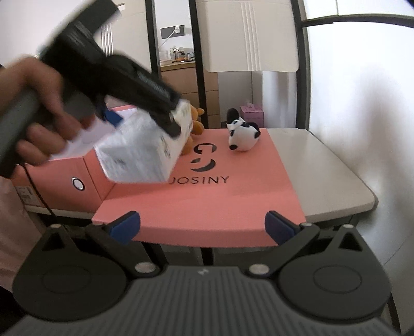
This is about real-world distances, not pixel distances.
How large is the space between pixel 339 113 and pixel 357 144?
0.10m

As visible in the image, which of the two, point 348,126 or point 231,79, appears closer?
point 348,126

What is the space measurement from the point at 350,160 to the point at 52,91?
514mm

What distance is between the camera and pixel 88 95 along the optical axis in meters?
0.16

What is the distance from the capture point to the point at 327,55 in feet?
1.18

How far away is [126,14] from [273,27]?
17.69 inches

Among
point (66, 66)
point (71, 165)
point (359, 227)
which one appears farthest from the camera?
point (359, 227)

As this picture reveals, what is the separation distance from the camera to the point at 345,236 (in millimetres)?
67

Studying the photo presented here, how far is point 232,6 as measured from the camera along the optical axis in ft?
1.33

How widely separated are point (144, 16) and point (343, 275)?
2.186ft

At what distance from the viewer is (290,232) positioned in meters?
0.09

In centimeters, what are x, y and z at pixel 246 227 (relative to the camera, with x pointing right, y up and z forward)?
(5.4, -7.2, 21.7)

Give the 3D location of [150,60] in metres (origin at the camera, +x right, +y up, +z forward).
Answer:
(-0.151, 0.319, 0.503)

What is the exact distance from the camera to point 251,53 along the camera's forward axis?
472 millimetres

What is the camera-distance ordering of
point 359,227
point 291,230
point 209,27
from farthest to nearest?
point 209,27 > point 359,227 > point 291,230

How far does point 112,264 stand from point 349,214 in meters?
0.35

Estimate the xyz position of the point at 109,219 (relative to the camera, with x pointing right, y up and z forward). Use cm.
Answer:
(-13.2, -7.5, 24.7)

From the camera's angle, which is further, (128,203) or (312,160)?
(312,160)

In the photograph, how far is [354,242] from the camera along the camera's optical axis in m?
0.06

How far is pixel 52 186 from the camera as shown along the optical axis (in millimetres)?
283

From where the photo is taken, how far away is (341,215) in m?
0.26

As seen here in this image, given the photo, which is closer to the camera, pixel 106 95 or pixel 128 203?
pixel 106 95

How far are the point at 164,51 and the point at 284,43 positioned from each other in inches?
40.85
